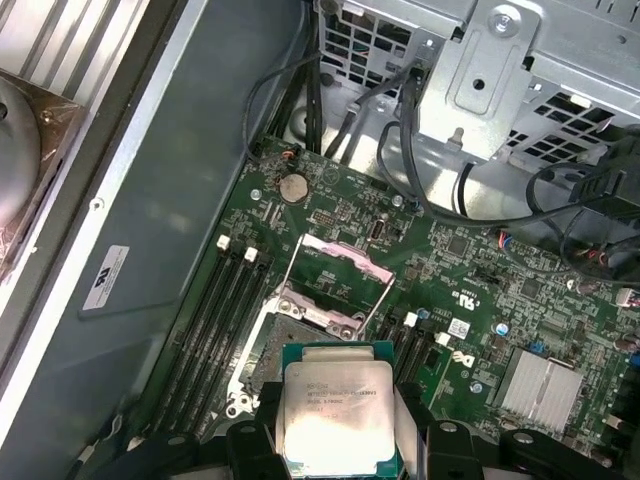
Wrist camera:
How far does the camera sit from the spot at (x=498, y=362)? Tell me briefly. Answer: The estimated depth of the spot at (x=498, y=362) from the camera is 0.274 m.
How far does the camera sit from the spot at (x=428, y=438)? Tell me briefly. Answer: The estimated depth of the spot at (x=428, y=438) from the camera is 0.105 m.
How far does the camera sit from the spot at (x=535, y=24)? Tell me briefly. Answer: The estimated depth of the spot at (x=535, y=24) from the camera is 0.205 m.
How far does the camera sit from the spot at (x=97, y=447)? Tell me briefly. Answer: The estimated depth of the spot at (x=97, y=447) from the camera is 0.243 m.
